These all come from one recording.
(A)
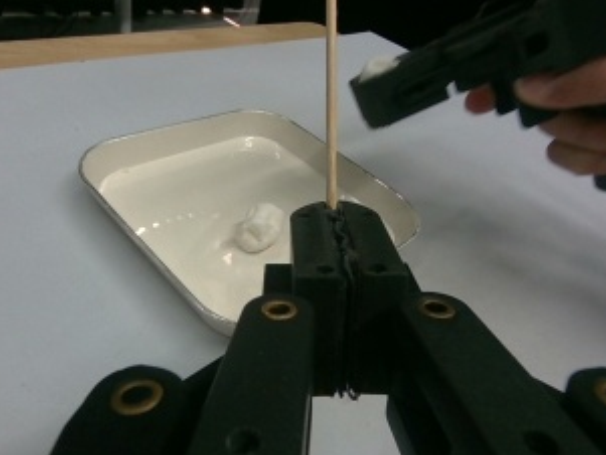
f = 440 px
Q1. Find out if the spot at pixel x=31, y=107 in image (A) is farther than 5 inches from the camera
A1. Yes

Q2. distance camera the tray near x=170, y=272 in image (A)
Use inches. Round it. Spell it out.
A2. Seven inches

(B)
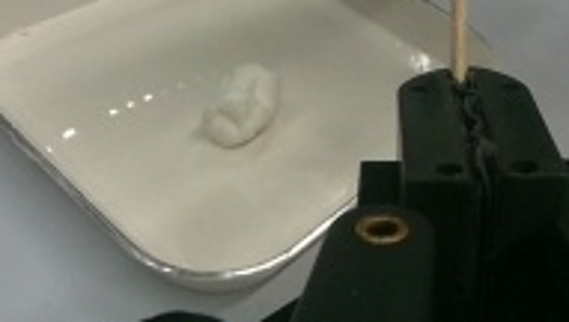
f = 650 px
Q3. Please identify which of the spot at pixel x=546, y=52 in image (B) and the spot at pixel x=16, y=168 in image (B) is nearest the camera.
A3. The spot at pixel x=16, y=168 in image (B)

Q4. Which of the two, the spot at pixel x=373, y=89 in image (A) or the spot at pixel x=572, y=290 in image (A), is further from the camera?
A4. The spot at pixel x=572, y=290 in image (A)

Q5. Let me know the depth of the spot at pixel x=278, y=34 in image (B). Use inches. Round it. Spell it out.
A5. Ten inches

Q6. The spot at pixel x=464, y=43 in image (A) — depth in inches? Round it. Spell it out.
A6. Seven inches

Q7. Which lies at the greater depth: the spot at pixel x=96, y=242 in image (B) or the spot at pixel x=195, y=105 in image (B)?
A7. The spot at pixel x=195, y=105 in image (B)

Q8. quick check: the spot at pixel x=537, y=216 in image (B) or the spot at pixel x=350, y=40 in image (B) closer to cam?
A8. The spot at pixel x=537, y=216 in image (B)

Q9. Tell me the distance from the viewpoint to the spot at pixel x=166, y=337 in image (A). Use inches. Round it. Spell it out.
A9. Seven inches

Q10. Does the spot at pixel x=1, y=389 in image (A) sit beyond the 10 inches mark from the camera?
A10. No

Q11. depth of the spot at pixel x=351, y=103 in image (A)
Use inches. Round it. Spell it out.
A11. Sixteen inches

